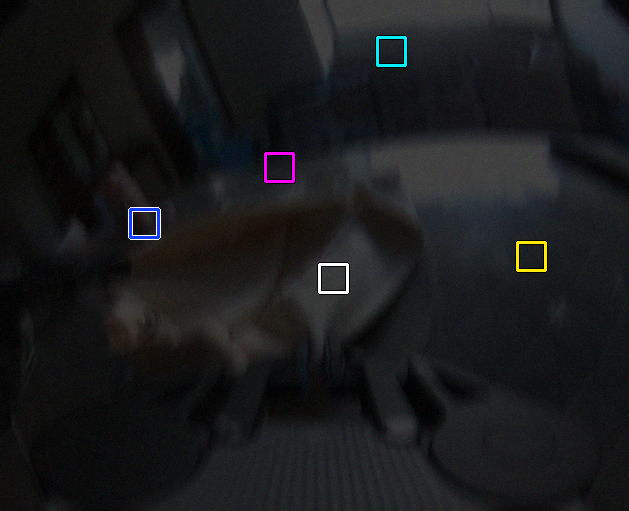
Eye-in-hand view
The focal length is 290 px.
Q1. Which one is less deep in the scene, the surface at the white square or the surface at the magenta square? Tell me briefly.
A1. The surface at the white square.

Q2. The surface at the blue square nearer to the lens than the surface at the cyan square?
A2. yes

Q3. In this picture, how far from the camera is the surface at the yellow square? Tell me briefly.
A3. 0.212 metres, roughly.

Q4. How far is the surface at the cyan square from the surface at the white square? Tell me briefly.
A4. Somewhere around 2.493 metres.

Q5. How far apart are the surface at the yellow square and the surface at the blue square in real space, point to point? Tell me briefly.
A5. It comes to 0.654 metres.

